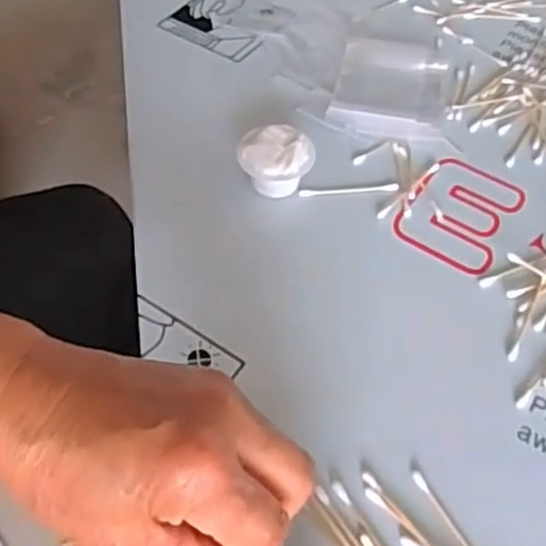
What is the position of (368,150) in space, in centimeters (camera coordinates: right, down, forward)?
(7.2, -9.3, 53.7)

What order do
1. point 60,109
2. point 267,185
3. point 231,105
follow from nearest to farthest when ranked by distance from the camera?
point 267,185 < point 231,105 < point 60,109

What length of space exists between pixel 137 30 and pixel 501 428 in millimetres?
440

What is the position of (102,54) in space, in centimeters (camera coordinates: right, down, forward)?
(-29.9, -38.2, 121.6)

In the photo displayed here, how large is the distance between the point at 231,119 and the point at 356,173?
0.109 meters

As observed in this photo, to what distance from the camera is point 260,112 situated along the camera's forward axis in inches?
21.97

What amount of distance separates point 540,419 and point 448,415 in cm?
5.2

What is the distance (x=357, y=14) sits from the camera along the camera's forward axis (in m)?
0.629

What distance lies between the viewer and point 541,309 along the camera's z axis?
1.509ft

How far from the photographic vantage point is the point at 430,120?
0.551 metres

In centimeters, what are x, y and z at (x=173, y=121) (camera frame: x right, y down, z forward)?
(-7.8, -11.9, 55.3)

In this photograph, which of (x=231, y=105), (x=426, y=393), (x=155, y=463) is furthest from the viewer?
(x=231, y=105)

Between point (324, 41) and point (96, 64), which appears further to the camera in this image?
point (96, 64)

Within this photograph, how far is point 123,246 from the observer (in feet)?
1.602

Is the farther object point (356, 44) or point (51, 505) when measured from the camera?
point (356, 44)

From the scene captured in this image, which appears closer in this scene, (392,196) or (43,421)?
(43,421)

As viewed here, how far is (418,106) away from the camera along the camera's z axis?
22.12 inches

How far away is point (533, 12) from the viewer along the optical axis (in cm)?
64.7

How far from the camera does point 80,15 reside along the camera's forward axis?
1229 millimetres

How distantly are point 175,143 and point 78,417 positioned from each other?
319 mm

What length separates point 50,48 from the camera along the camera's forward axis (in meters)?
1.273

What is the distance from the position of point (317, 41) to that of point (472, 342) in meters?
0.301

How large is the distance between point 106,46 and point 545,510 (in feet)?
3.468
